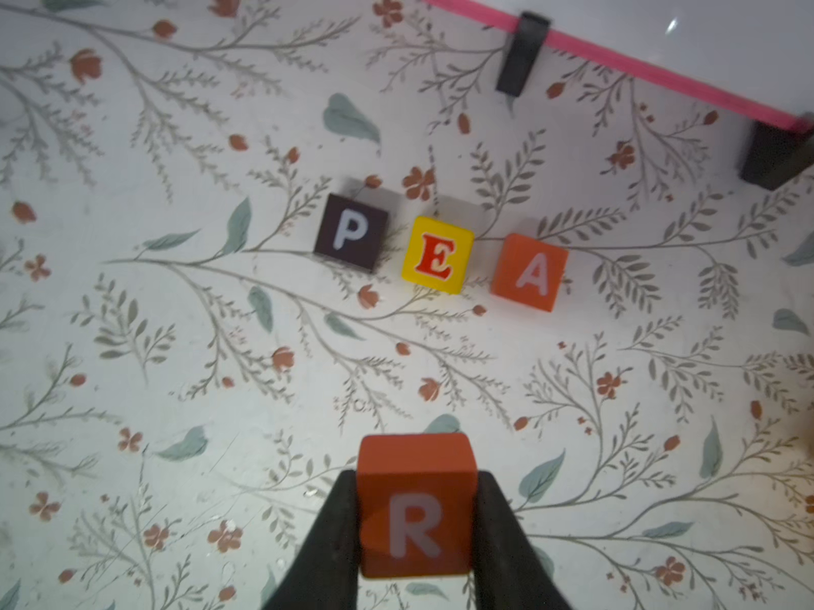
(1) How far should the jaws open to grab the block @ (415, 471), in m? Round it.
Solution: 0.03 meters
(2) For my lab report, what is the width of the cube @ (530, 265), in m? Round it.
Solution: 0.03 meters
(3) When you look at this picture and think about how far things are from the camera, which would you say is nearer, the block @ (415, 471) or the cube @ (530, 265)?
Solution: the block
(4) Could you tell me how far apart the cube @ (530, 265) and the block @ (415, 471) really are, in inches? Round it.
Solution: 5 inches
